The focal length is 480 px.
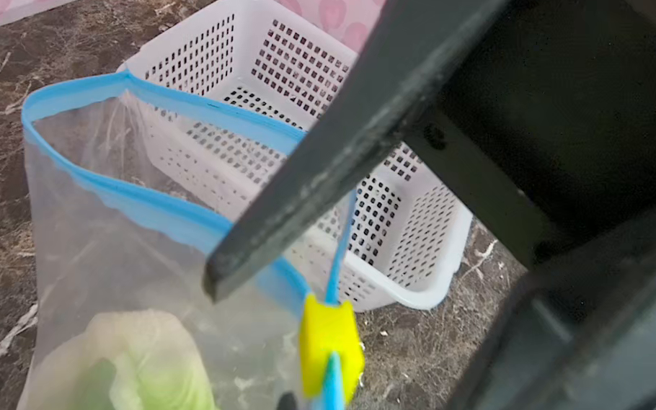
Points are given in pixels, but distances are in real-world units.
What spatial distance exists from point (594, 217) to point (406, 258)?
0.405 m

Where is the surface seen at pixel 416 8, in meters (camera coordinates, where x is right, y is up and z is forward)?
(0.015, 0.033, 0.083)

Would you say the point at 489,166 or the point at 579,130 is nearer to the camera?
the point at 579,130

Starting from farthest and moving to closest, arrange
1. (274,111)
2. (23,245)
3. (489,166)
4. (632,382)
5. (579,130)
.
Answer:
(274,111), (23,245), (489,166), (579,130), (632,382)

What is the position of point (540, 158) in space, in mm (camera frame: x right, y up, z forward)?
(51, 11, 120)

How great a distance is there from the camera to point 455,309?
0.568 m

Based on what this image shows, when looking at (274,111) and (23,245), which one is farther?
(274,111)

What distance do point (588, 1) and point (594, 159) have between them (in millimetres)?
34

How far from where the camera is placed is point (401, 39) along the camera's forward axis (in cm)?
8.2

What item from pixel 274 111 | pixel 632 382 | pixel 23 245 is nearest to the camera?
pixel 632 382

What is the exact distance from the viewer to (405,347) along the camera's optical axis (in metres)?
0.513

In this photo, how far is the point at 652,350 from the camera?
7.5 centimetres

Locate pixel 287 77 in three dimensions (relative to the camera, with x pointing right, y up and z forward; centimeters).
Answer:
(-5.6, 15.9, 62.2)

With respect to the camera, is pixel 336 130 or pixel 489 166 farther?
pixel 489 166

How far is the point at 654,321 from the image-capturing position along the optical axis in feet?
0.246

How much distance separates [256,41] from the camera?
1.990ft

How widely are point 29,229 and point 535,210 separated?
43.6 cm

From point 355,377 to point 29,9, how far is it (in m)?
0.653

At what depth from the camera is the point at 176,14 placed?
0.666m

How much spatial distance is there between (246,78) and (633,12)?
58.6cm

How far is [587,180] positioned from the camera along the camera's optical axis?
113 millimetres

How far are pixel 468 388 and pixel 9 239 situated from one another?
1.437ft

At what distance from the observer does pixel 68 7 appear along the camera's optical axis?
59.3cm
